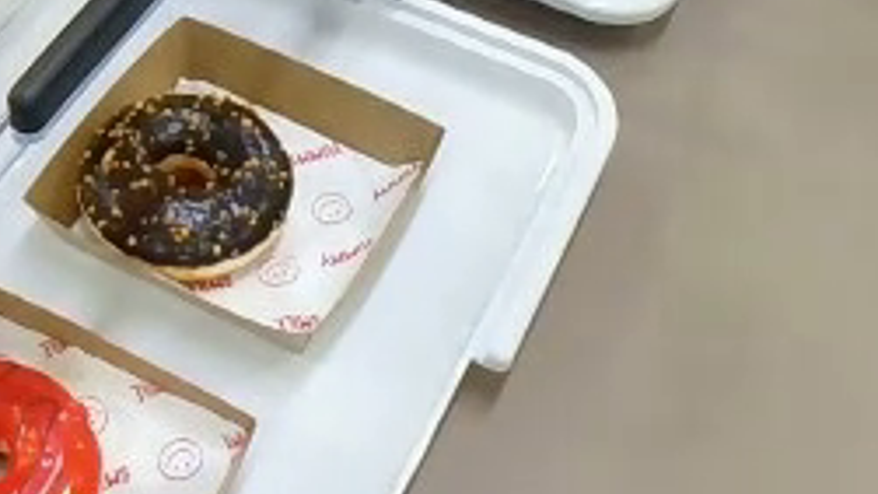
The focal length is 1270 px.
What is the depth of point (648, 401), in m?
0.537
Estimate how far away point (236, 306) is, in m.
0.523
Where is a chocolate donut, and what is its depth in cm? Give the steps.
Position in the image: (187, 176)
Edges: (100, 138), (279, 227)
Size in pixels = sqrt((279 - 100)^2 + (227 - 138)^2) = 200 px
Real size: about 8.7 cm
Distance = focal length * real size / size in pixels = 1270 * 8.7 / 200 = 55.2 cm
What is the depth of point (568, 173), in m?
0.579
